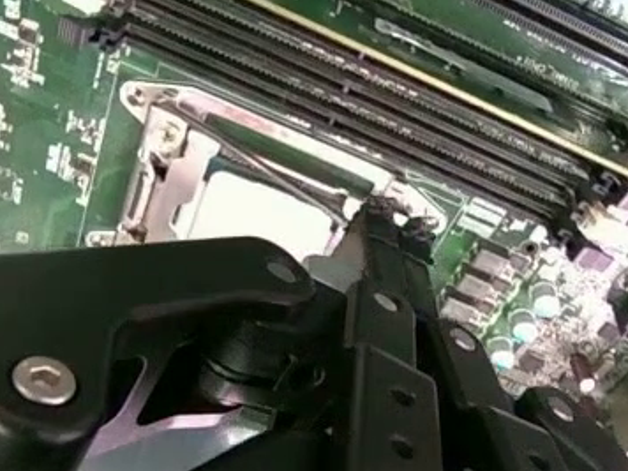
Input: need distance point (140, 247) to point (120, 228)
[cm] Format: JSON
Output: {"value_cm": 13.1}
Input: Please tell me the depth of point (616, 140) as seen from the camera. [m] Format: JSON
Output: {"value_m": 0.177}
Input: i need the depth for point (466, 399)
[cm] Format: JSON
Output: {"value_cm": 10.4}
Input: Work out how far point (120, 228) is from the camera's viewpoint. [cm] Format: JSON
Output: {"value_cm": 22.6}
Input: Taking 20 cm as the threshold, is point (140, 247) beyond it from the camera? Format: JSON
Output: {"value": false}
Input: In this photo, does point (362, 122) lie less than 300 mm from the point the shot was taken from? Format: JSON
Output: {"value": true}
